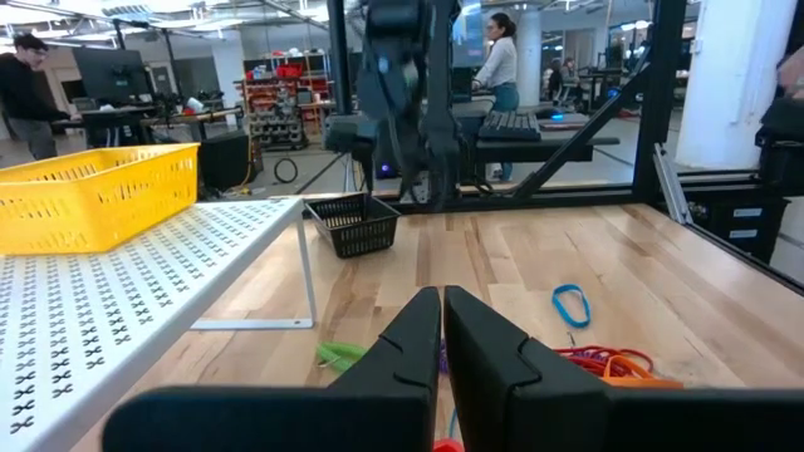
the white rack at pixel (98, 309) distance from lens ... 21.6 cm
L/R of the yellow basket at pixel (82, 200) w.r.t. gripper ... Left
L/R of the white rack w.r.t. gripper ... Left
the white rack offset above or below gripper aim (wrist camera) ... Down 5.8 cm
